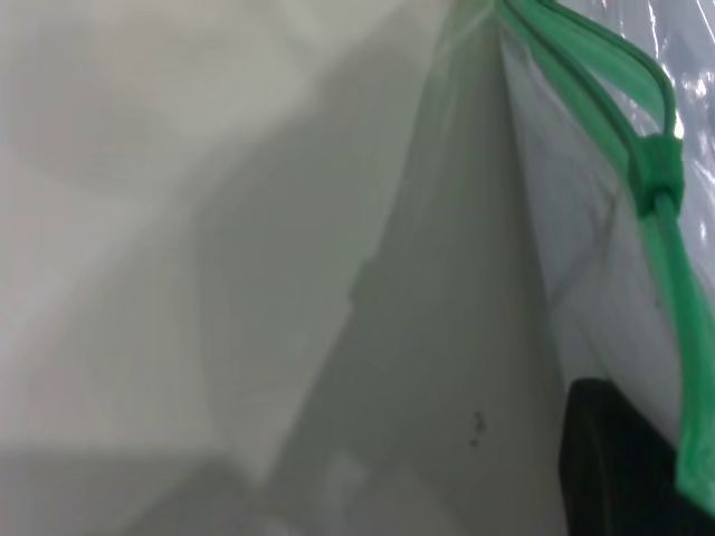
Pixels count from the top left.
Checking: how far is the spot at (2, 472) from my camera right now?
That's 11.6 cm.

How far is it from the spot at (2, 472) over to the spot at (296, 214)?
Roughly 8.2 cm in a straight line.

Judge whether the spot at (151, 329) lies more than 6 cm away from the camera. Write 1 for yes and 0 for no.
1

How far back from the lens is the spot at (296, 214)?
It's about 16.5 cm away.

